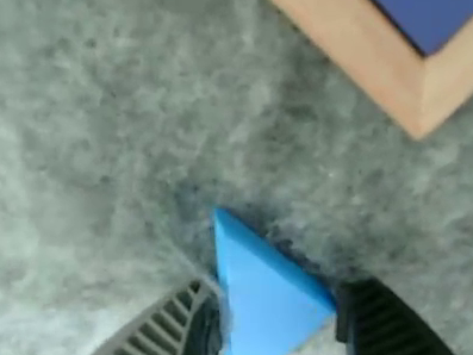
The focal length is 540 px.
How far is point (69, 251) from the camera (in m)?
0.108
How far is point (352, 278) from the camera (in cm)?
11.8
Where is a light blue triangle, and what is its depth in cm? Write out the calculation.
Position in the image: (261, 296)
Endpoints: (223, 304), (333, 297)
Apparent size = sqrt((333 - 223)**2 + (304 - 297)**2) = 110 px
True size ~ 2.4 cm
Depth = focal length * true size / apparent size = 540 * 2.4 / 110 = 11.8 cm
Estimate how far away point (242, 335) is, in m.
0.115
